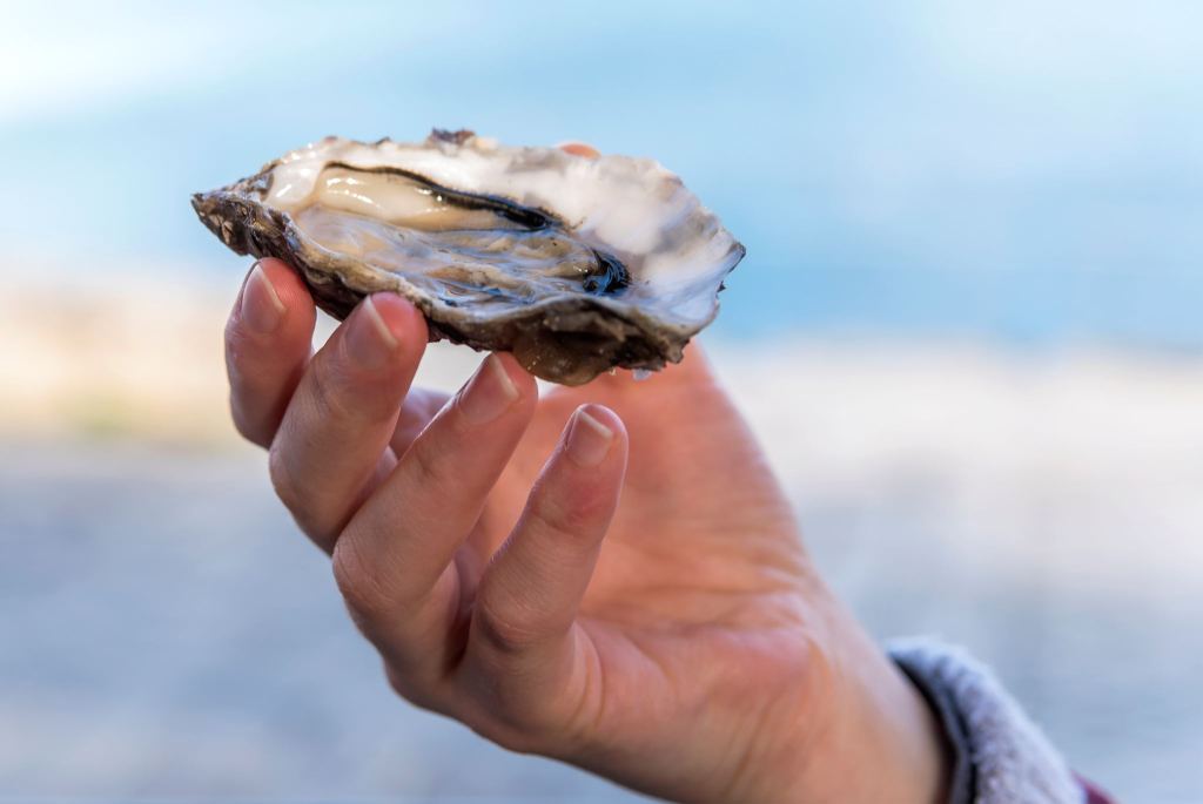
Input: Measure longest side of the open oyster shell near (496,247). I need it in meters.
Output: about 0.088 m
